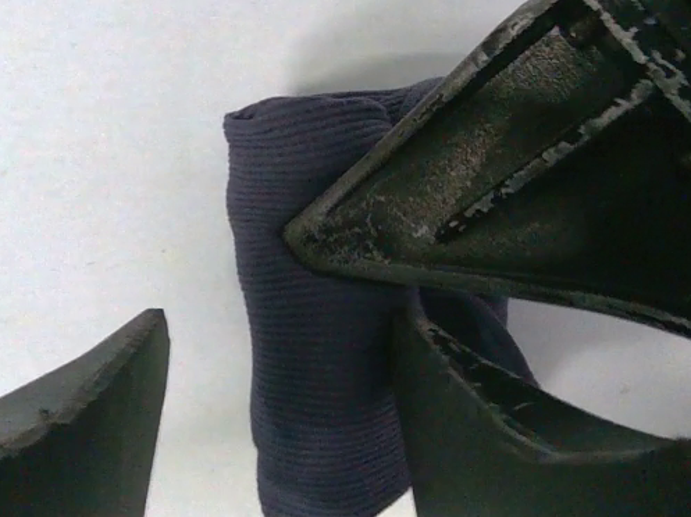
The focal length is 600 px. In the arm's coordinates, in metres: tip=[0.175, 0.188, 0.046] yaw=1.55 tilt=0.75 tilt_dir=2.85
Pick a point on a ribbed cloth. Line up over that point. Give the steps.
Ribbed cloth: at (326, 434)
Spot straight below the gripper: (278, 321)
Offset right in the picture ≈ 0.010 m
Offset up in the picture ≈ -0.027 m
Picture right, in the arm's axes = (cos(yaw), sin(yaw)) = (cos(1.55), sin(1.55)) = (0.021, 1.000)
Picture up, in the arm's axes = (-sin(yaw), cos(yaw)) = (-1.000, 0.021)
Move = offset right × picture right + offset up × picture up = 0.010 × (0.021, 1.000) + (-0.027) × (-1.000, 0.021) = (0.027, 0.009) m
Goal = tip + move = (0.175, 0.188) + (0.027, 0.009) = (0.202, 0.197) m
Length of the move = √(0.027² + 0.009²) = 0.028 m
Lined up before moving (within 0.02 m)? 0.028 ≥ 0.02, so no
